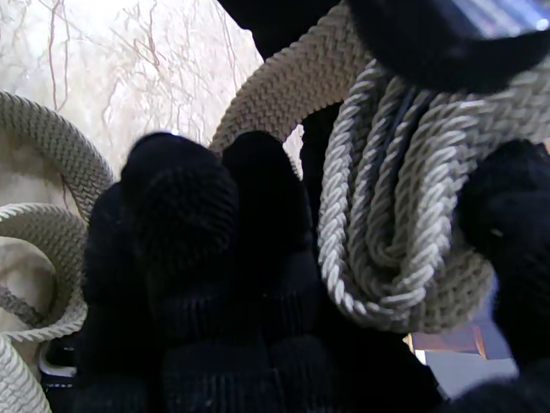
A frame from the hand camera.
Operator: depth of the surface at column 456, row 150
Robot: Approx. 3.2 inches.
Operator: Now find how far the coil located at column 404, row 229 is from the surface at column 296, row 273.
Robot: Approx. 1.0 inches.
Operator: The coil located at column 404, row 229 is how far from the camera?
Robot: Approx. 3.4 inches.
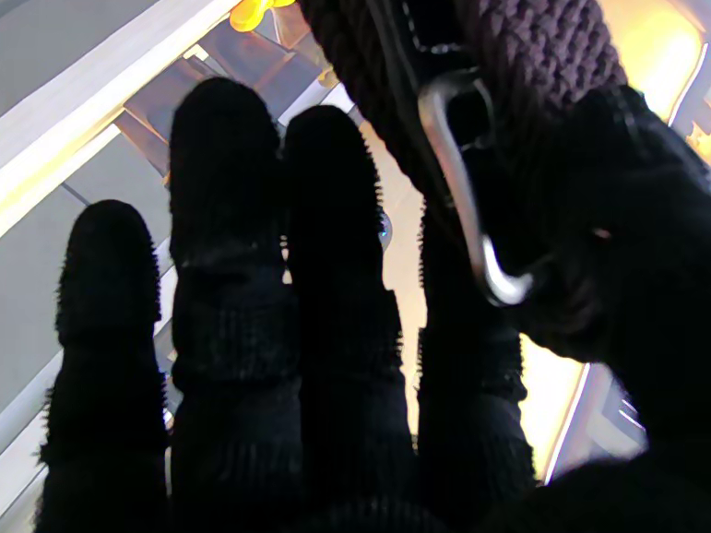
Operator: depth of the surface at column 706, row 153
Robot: Approx. 29.6 inches.
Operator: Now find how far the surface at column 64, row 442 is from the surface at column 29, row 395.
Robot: Approx. 11.5 inches.
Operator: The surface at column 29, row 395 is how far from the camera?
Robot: Approx. 13.2 inches.
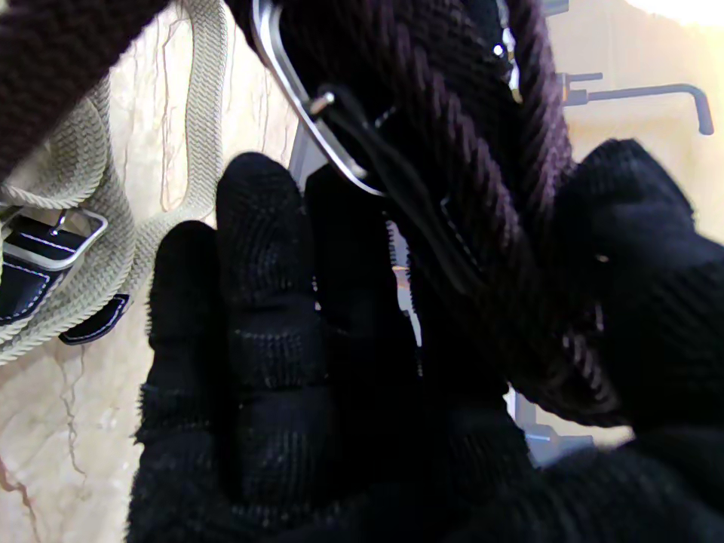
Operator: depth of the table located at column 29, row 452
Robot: Approx. 9.4 inches.
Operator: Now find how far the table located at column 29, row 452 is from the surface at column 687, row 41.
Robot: Approx. 25.8 inches.
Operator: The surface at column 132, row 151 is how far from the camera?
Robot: Approx. 11.8 inches.
